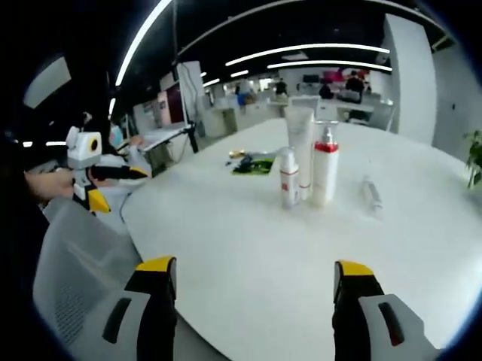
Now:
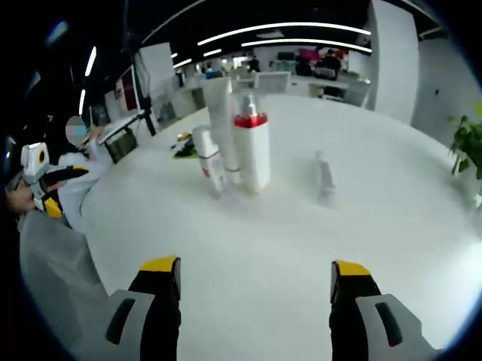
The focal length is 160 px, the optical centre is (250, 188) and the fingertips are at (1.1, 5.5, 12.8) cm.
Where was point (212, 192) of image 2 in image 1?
[285, 205]
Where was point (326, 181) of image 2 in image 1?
[375, 198]
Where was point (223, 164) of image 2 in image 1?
[298, 180]
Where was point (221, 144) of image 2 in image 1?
[300, 164]
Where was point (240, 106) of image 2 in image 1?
[320, 134]
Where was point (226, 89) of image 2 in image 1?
[310, 118]
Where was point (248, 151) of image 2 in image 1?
[323, 171]
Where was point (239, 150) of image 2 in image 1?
[314, 170]
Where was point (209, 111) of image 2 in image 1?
[288, 136]
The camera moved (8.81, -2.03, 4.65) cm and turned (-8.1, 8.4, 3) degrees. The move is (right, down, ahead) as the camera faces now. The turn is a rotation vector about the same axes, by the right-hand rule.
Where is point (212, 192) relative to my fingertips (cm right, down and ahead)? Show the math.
In image 1: (285, 205)
Lens distortion: small
Corrected for the turn = (285, 205) rotated by (8.1, -8.4, -3) degrees = (261, 181)
Parallax in x = 261 - 212 = 49 px
Pixels from centre = 261 - 250 = 11 px
Depth = (focal length · move right - pixels from centre · move ahead) / parallax = (160 · 8.81 - 11 · 4.65) / 49 = (1409.6 - 51.15) / 49 = 1358.45 / 49 = 27.7 cm
Right of the camera = (x - centre x) · depth / focal length = (212 - 250) · 27.7 / 160 = -6.6 cm
Down from the camera = (y - centre y) · depth / focal length = (192 - 188) · 27.7 / 160 = 0.7 cm
Offset = (right, down, depth) - fingertips = (-6.6, 0.7, 27.7) - (1.1, 5.5, 12.8) = (-7.7, -4.8, 14.9) cm
Would the fingertips close on that exact spot? no
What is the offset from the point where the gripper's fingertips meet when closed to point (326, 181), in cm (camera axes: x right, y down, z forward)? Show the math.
In image 1: (375, 198)
Lens distortion: too large to triangulate
Estimated depth ≈ 23.2 cm
Right of the camera ≈ 12.1 cm
Down from the camera ≈ -1.2 cm
Offset = (right, down, depth) - fingertips = (12.1, -1.2, 23.2) - (1.1, 5.5, 12.8) = (11.0, -6.7, 10.4) cm
Would the fingertips close on that exact spot? no
